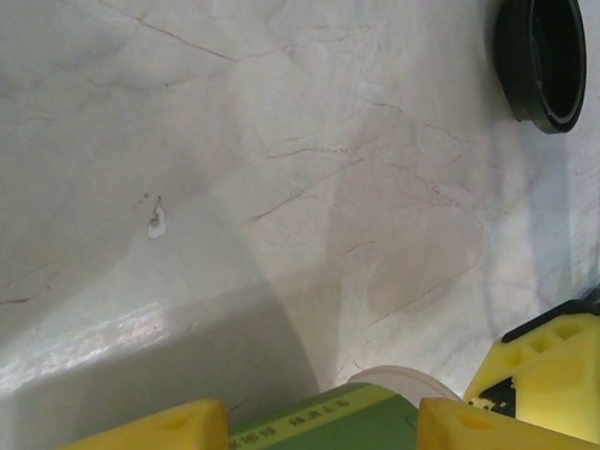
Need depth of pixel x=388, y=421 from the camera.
13.1 centimeters

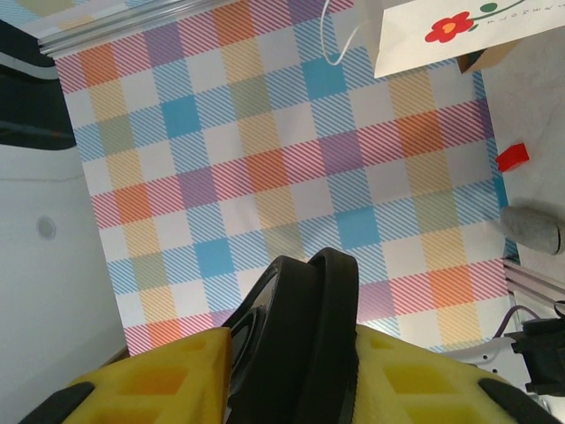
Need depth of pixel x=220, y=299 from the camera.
85.4 centimeters

